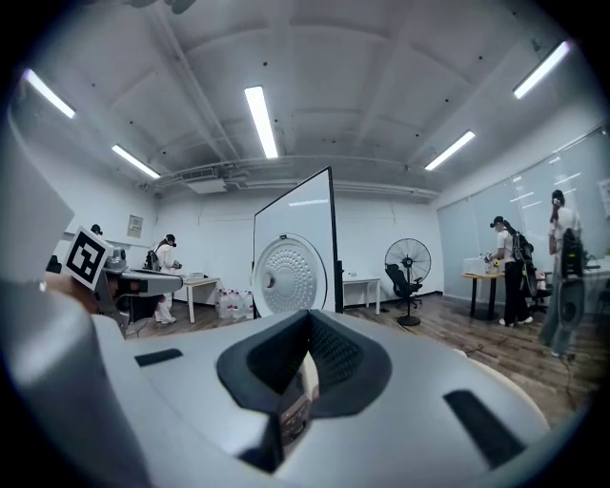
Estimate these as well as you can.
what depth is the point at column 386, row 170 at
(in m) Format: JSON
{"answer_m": 3.29}

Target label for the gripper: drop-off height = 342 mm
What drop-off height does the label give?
342 mm

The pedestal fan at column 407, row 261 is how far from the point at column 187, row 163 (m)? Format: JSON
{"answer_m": 5.16}

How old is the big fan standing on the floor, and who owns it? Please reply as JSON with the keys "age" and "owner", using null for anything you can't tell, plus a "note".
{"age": null, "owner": null, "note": "The photo doesn't show how old the fan is or who owns it."}

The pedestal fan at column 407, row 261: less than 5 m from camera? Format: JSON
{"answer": true}

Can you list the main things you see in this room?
I can see a gripper up close, a large board on its edge, a round pale dish-like object, a fan, tables, ceiling lights and several people.

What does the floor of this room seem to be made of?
Wood or wood-look planks

